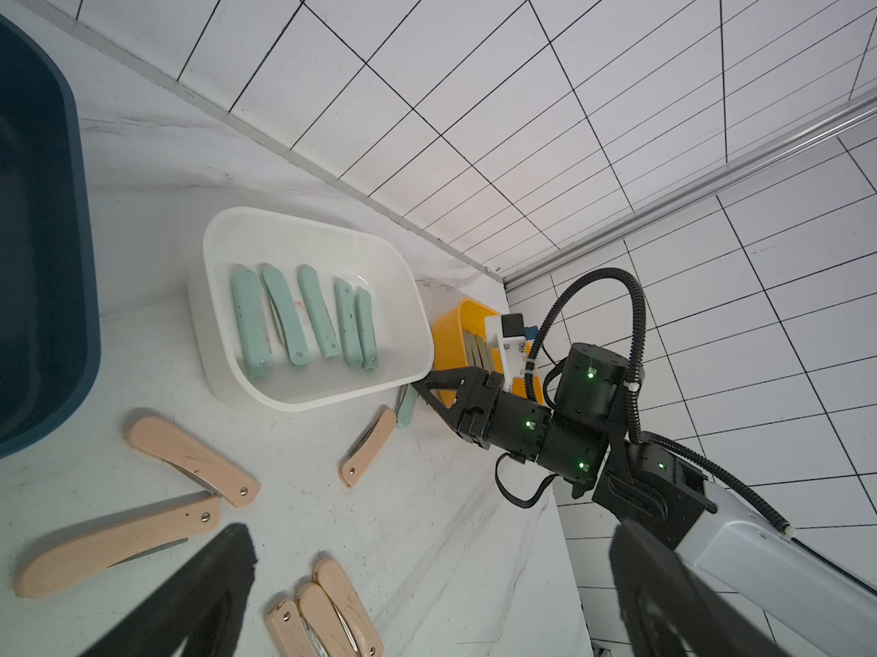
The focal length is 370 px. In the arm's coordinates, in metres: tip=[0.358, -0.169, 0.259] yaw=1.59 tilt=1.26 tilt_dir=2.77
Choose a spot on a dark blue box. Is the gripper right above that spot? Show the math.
Dark blue box: pixel (72, 228)
Going straight down, the gripper lands at: (114, 576)
Error right in the picture ≈ -0.101 m
Error up in the picture ≈ 0.155 m
Picture right, in the arm's axes = (cos(yaw), sin(yaw)) = (cos(1.59), sin(1.59)) = (-0.019, 1.000)
Picture up, in the arm's axes = (-sin(yaw), cos(yaw)) = (-1.000, -0.019)
Move = error right × picture right + error up × picture up = -0.101 × (-0.019, 1.000) + 0.155 × (-1.000, -0.019) = (-0.153, -0.104) m
Target = tip + move = (0.358, -0.169) + (-0.153, -0.104) = (0.205, -0.273) m
Length of the move = √((-0.153)² + (-0.104)²) = 0.185 m
Lined up (within 0.02 m)? 0.185 ≥ 0.02, so no
